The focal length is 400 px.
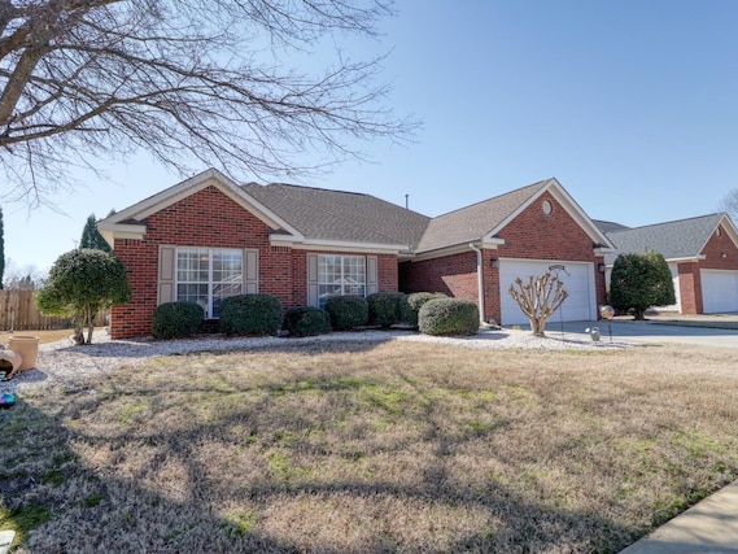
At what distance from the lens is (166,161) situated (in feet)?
24.7

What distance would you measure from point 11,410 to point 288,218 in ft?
34.3

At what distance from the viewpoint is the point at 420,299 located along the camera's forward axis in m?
12.2

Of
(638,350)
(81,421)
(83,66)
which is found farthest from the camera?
(638,350)

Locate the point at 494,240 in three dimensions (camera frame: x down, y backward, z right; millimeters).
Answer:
(-1241, -13403, 4298)

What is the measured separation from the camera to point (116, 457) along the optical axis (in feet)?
10.2

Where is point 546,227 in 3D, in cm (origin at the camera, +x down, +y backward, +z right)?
(-189, -1503, 681)

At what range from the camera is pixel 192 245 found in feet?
36.1

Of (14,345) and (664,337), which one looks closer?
(14,345)

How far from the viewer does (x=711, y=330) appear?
12556mm

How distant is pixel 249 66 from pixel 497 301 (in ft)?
34.2

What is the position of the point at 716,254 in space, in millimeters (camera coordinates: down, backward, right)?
(-1177, -20697, 18465)

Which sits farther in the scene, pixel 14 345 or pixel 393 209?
pixel 393 209

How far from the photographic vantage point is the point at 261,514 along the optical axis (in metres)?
2.30

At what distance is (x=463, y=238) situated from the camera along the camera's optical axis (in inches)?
558

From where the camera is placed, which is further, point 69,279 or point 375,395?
point 69,279

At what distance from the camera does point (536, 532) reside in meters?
2.17

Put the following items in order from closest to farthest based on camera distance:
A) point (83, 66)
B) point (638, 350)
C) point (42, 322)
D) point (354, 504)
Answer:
point (354, 504) → point (83, 66) → point (638, 350) → point (42, 322)

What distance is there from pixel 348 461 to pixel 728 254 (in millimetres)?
27074

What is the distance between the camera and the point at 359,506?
2.39 m

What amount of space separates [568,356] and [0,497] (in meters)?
8.14

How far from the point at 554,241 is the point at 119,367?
14431mm

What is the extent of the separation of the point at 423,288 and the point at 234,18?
11.9 m
